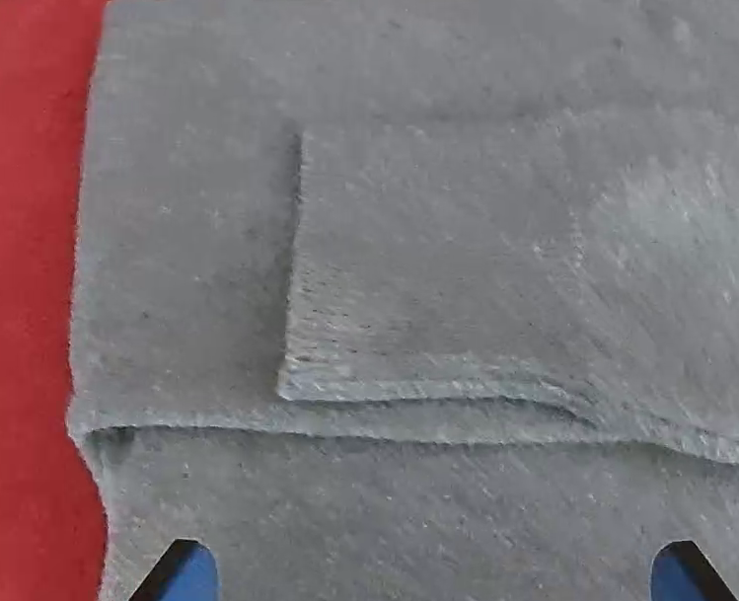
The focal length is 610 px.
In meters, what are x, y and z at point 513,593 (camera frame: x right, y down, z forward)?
(0.037, 0.077, 0.143)

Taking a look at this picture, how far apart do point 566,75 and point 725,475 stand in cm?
14.0

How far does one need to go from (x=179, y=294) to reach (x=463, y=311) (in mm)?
76

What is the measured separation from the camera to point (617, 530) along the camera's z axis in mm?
147

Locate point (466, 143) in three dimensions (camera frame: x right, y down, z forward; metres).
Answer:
(0.027, -0.045, 0.168)

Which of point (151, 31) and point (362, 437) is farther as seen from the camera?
point (151, 31)

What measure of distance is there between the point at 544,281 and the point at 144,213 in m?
0.114

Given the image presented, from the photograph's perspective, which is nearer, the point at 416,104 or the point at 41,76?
the point at 416,104

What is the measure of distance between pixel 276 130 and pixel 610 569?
0.158 m

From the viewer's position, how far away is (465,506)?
0.152 meters

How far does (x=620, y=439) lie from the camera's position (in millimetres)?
142

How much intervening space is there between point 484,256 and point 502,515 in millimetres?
68

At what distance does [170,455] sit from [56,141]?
132 mm

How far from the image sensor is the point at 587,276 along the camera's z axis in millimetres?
151

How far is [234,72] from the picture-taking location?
18.3 centimetres

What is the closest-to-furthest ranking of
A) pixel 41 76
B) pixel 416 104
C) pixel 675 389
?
pixel 675 389 < pixel 416 104 < pixel 41 76

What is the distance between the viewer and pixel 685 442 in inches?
5.42

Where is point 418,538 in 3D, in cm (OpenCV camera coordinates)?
(1.2, 6.2, 15.0)

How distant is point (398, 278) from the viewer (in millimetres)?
151

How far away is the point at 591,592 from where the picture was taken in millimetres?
141

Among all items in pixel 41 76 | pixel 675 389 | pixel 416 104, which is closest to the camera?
pixel 675 389

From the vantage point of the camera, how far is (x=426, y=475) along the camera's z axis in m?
0.155

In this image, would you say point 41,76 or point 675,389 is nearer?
point 675,389
